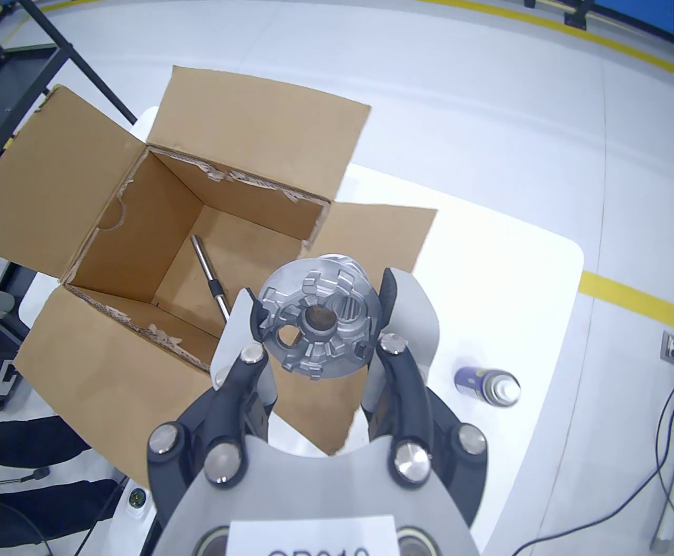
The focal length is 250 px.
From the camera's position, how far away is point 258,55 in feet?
4.754

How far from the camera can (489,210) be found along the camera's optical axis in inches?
17.05

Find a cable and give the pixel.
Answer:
(632,495)

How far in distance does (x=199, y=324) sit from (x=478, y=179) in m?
1.231

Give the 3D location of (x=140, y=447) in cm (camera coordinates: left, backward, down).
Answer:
(18.8, -24.3, 17.0)

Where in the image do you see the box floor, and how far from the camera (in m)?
(242, 252), 0.464 m

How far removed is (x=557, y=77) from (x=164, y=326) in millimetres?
2035

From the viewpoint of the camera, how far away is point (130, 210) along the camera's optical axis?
379mm

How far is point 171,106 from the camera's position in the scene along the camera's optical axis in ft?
1.138

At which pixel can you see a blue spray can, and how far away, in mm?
(487, 386), 292 mm

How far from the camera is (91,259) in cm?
35.0

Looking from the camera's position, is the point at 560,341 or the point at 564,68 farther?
the point at 564,68

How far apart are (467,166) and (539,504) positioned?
1.295 m

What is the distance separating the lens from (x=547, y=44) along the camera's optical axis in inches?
49.81

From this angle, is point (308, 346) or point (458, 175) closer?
point (308, 346)

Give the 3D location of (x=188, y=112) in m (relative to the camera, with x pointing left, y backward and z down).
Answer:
(0.196, -0.340, -0.227)

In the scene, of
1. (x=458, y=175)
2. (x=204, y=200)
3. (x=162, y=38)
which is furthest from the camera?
(x=162, y=38)

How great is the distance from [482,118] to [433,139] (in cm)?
29.2

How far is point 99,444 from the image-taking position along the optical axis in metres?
0.248

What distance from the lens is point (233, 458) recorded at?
0.189ft

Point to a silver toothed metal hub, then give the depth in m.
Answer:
(319, 323), 0.132 m
